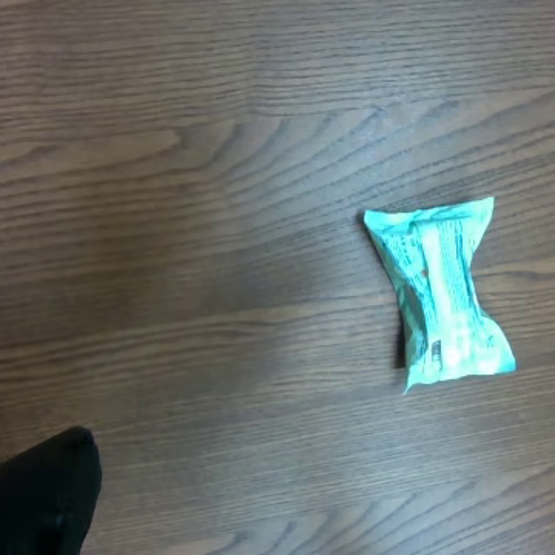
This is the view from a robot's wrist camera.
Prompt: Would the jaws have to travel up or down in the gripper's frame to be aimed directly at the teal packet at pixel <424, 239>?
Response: Move down.

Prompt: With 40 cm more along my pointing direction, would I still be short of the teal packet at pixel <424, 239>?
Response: No.

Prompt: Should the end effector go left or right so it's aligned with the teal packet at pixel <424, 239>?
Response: Right for the teal packet at pixel <424, 239>.

